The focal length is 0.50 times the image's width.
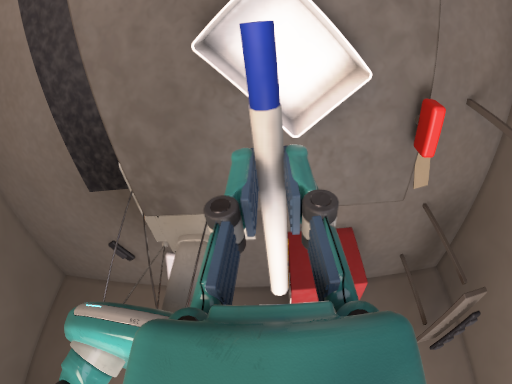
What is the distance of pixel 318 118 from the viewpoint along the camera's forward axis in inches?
13.69

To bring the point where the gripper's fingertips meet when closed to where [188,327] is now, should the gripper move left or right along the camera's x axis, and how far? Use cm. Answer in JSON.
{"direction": "left", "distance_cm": 2.4}

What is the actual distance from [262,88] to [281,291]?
0.569ft

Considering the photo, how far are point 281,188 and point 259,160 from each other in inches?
0.87

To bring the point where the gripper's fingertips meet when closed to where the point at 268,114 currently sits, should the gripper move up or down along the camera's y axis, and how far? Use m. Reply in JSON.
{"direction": "up", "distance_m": 0.029}

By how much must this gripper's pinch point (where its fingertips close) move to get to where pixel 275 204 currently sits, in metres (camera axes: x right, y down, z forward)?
(0.003, 0.014, 0.013)

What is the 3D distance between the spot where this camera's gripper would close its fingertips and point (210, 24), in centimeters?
24.6

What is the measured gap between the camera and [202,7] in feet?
0.99

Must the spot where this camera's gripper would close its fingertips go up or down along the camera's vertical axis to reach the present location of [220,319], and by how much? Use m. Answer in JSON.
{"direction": "down", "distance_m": 0.038}

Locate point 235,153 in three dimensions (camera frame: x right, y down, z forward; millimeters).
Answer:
(-11, -20, 136)

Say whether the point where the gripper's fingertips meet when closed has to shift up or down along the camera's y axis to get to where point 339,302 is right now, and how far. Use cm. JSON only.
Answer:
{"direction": "down", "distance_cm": 4.2}

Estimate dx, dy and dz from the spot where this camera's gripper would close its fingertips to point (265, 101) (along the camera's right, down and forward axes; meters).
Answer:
(-0.004, -0.034, -0.026)

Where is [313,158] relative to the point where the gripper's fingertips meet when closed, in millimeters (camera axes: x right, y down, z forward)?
(98, -55, 330)

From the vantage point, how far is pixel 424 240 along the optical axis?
4.660ft

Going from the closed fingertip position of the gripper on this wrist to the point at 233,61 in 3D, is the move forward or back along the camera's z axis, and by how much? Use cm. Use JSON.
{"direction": "forward", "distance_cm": 21.6}

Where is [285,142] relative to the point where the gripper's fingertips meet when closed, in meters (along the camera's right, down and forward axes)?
(0.044, -0.081, 0.310)

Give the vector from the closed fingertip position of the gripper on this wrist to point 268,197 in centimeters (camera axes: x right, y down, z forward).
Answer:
(-0.1, 1.0, 1.0)

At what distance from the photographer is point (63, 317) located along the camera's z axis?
1.56 m

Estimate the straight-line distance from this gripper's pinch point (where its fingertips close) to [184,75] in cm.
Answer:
31.8
